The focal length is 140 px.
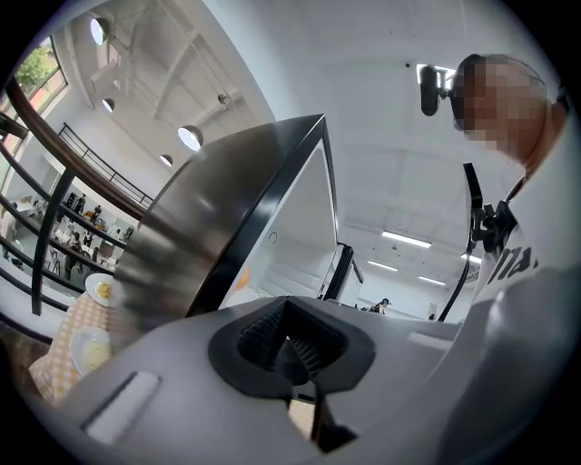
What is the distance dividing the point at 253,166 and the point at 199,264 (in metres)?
0.097

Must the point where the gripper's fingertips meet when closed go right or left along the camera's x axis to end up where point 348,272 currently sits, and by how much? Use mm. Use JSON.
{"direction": "right", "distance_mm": 191}

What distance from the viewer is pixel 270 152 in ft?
0.409

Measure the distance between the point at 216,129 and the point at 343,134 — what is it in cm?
313.9

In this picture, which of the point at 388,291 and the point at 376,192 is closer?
the point at 376,192

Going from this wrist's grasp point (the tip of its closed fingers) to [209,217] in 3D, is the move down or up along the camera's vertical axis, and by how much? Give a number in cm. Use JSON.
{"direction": "up", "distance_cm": 6.5}

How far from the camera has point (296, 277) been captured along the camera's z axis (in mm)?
443

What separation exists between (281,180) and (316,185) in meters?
0.132

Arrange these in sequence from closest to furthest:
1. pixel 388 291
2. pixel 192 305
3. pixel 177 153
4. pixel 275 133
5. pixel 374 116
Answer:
pixel 192 305
pixel 275 133
pixel 374 116
pixel 177 153
pixel 388 291

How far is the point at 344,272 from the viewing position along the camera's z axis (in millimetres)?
423

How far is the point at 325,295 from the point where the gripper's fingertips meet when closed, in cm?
34.2

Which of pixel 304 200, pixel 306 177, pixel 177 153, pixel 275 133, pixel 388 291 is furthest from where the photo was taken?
pixel 388 291

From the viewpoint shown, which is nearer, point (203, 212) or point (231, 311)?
point (231, 311)

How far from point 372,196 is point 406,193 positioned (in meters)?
0.832

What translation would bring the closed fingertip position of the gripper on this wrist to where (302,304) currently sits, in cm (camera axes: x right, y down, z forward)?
(0.1, -0.1, -1.9)

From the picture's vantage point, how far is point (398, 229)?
3591mm

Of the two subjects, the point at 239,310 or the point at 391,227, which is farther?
the point at 391,227

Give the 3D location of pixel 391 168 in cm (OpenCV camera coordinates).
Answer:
(210.9, -131.1, 230.3)

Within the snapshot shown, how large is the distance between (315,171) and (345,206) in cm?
421.7

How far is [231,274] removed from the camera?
9.0 cm

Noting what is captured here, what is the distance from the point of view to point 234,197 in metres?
0.106

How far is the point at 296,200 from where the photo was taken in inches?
11.26

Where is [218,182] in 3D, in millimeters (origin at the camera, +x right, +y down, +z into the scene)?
(-76, -53, 132)

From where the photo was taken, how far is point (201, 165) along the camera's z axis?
193mm

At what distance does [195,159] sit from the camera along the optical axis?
243mm

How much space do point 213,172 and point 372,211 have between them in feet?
14.044

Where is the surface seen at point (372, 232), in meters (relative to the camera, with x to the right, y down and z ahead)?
(2.846, 0.043, 4.286)
